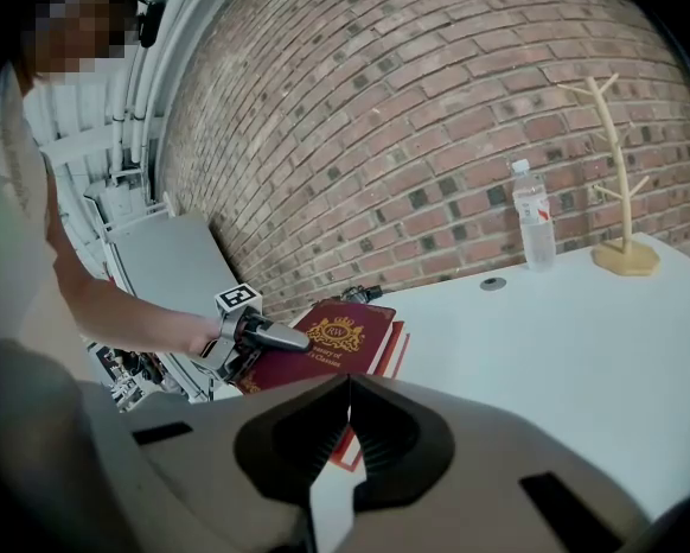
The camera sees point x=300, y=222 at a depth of 62.9 centimetres.
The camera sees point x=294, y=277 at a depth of 77.6 centimetres.
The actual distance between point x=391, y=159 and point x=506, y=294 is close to 40.4 centimetres.
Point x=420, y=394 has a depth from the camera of 7.0 centimetres.
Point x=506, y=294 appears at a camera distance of 27.6 centimetres.
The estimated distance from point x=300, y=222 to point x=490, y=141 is 60.1 centimetres.
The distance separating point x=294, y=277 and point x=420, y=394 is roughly 75.3 centimetres.
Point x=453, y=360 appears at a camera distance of 22.6 centimetres.
